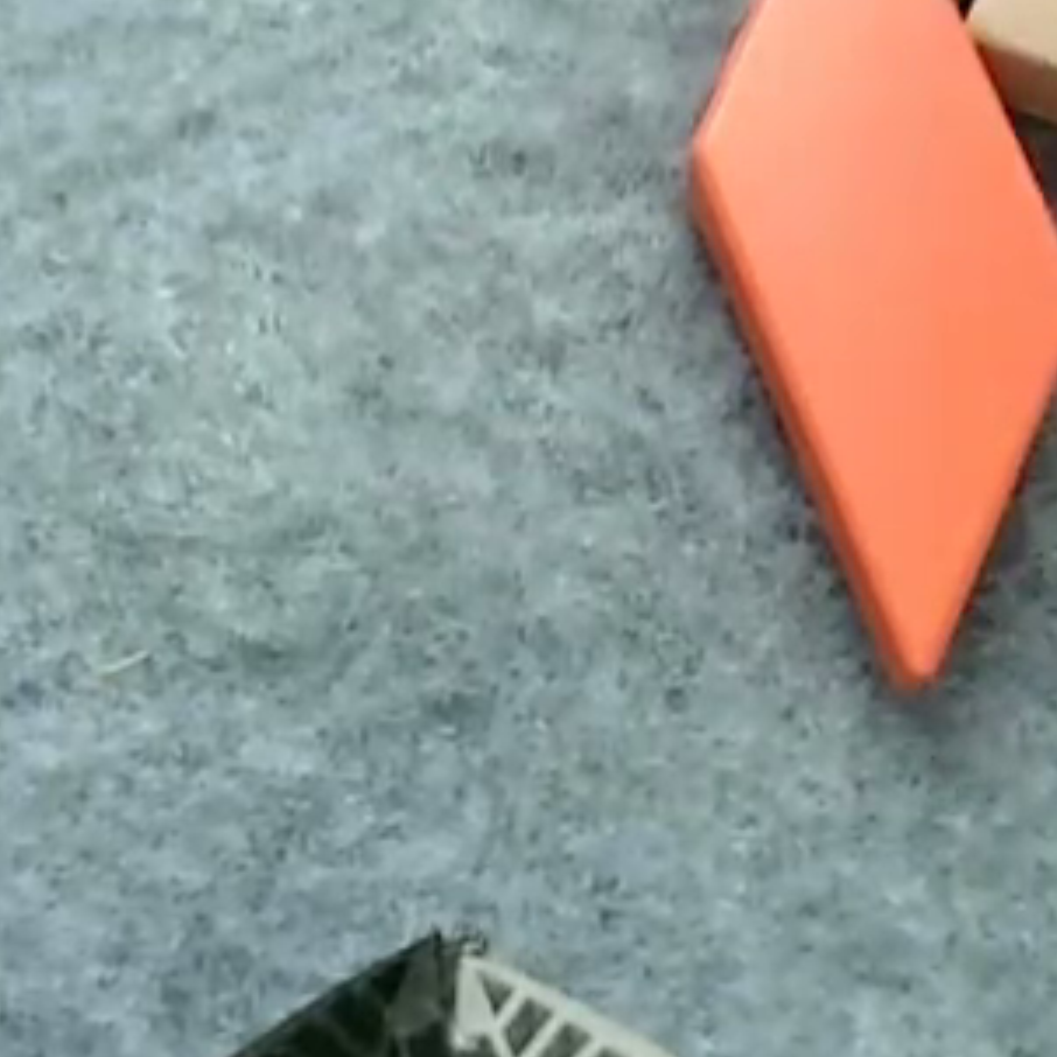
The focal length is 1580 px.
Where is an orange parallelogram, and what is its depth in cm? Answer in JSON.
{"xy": [869, 208], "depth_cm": 12.9}
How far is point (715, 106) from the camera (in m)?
0.131
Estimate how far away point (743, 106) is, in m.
0.130
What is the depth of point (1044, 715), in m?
0.133
